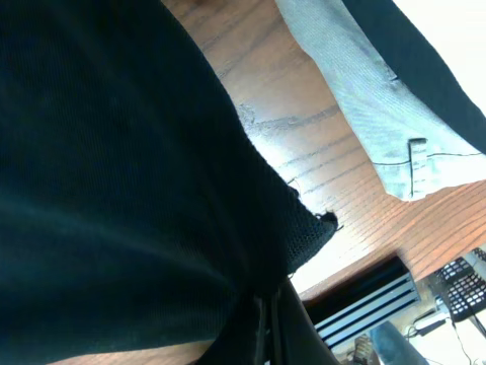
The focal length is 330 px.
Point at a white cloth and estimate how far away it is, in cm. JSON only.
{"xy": [420, 166], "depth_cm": 21.5}
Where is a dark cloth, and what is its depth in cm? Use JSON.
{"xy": [409, 55], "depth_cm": 15.7}
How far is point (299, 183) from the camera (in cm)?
22.6
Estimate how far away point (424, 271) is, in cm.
33.0
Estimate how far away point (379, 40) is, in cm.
15.6
